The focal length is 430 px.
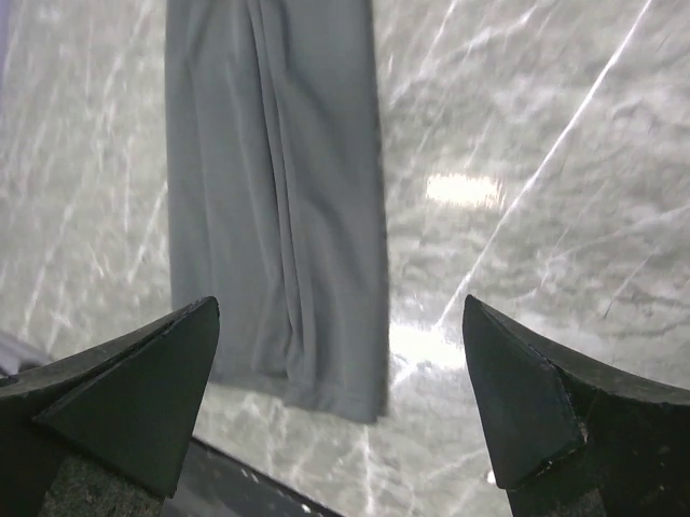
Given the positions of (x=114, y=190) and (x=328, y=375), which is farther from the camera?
(x=114, y=190)

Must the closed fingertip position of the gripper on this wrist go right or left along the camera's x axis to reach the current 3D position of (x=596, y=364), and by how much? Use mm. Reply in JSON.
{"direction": "right", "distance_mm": 57}

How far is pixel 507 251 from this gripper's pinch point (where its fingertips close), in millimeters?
152

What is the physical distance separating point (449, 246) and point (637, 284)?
10.7 centimetres

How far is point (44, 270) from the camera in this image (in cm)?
50.0

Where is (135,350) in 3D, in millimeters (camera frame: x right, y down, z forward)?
(-50, 21, 96)

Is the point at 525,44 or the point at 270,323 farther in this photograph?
the point at 270,323

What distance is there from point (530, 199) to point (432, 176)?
0.064 m

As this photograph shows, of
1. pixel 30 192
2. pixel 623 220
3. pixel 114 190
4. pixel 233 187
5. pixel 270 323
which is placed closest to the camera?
pixel 623 220

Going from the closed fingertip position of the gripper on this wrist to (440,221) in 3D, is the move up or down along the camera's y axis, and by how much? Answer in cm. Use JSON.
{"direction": "up", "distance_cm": 4.2}

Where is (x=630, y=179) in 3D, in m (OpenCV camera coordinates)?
(0.153, -0.043, 0.233)

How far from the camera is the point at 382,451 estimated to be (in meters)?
0.299

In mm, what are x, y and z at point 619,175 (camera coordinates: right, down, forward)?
(149, -46, 235)

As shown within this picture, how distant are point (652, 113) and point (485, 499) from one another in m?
0.248

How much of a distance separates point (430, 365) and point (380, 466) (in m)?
0.085

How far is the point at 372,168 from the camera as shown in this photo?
30.5 centimetres

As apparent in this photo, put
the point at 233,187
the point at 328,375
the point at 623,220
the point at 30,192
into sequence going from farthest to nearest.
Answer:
the point at 30,192 → the point at 233,187 → the point at 328,375 → the point at 623,220

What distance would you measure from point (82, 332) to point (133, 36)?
1.052 feet

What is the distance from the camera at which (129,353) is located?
94 millimetres

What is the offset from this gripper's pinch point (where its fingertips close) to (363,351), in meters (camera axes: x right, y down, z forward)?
(0.013, 0.050, 0.156)

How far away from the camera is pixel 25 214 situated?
52.2 centimetres

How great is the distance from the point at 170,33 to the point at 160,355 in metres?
0.403

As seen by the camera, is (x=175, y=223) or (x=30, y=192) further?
(x=30, y=192)

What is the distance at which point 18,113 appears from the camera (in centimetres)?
53.2

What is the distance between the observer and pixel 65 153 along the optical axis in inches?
19.03

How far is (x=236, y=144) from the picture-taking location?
14.32 inches

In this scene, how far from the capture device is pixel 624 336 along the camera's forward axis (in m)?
0.233
